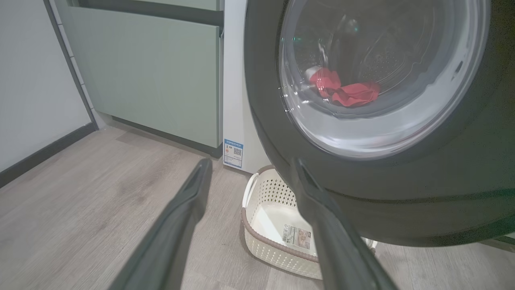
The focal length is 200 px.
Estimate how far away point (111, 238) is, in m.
0.529
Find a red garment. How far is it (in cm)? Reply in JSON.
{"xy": [353, 95], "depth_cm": 51.2}
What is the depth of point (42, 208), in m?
0.567
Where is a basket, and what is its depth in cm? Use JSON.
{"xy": [276, 226], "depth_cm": 60.9}
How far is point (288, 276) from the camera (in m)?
0.504
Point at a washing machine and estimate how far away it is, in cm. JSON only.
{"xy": [380, 75], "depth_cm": 46.7}
